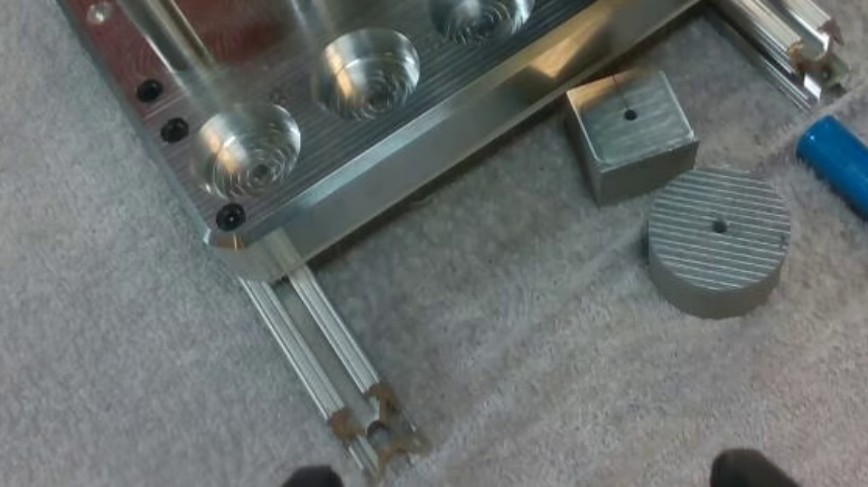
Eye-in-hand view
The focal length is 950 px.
- Reading the image line by line, starting at the top like a page of text, which of the square metal block seen at x=633, y=136 or the round ribbed disc seen at x=721, y=221 comes earlier?
- The square metal block
- Of the two sideways gaps around the round ribbed disc seen at x=721, y=221, is the gap to the left border the smaller one?
- No
